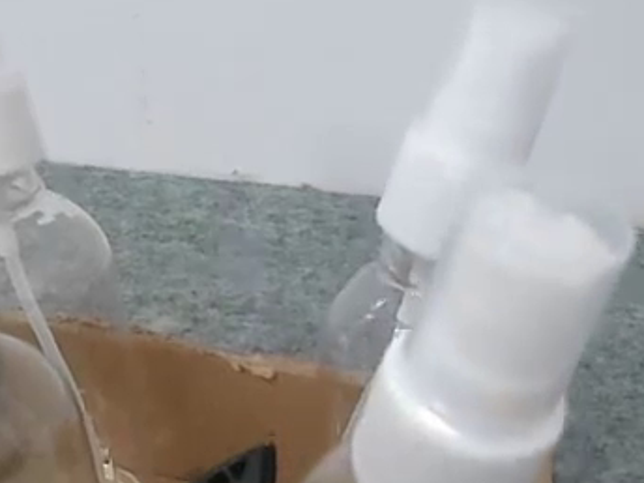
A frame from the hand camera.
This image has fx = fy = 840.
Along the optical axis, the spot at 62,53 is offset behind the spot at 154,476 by 146mm.
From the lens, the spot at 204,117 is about 383mm away.
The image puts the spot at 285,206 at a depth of 381mm.
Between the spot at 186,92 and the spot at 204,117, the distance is 13mm.
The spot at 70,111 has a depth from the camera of 395mm.
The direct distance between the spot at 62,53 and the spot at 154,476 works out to 216mm.
